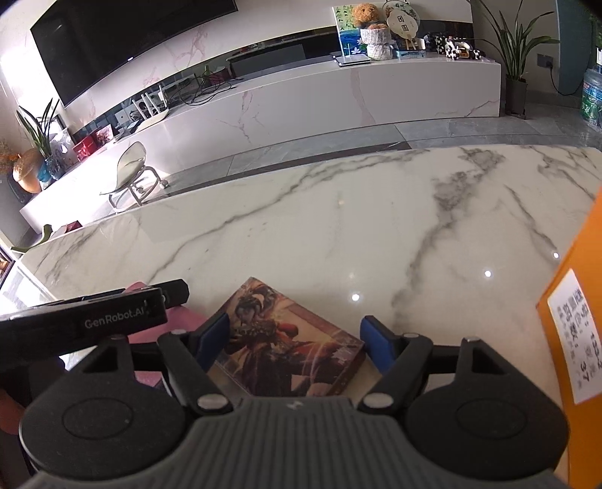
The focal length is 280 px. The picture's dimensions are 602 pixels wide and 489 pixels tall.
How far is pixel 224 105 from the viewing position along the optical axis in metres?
1.104

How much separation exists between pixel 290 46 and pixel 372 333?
4.788 ft

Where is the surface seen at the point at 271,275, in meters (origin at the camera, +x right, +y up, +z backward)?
(-0.018, -0.016, -0.205)

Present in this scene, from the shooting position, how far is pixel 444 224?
0.638 feet

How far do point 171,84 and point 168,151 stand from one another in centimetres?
38.1

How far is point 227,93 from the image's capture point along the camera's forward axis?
1.114m

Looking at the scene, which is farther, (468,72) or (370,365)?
(468,72)

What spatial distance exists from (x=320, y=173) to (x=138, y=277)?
0.690 feet

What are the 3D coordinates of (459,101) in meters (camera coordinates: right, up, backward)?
(0.764, 0.711, -1.019)

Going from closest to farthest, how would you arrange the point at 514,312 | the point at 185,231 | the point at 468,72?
1. the point at 514,312
2. the point at 185,231
3. the point at 468,72

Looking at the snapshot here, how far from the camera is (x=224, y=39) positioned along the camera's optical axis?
1.056 metres

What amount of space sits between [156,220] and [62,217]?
193.9 cm

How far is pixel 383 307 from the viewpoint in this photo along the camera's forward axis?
0.542 feet

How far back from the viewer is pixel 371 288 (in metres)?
0.176

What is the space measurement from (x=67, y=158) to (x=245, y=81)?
1357 millimetres

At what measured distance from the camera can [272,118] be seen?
45.52 inches

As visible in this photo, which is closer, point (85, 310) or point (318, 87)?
point (85, 310)

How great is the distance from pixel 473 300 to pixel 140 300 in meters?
0.200

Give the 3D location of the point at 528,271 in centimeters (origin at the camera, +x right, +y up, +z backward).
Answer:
(16.2, -1.3, -14.7)

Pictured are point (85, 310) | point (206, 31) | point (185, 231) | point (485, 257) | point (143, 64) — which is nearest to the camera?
point (85, 310)

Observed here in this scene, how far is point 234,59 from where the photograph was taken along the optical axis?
3.811 feet

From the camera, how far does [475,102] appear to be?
100.2 centimetres

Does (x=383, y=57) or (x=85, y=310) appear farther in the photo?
(x=383, y=57)
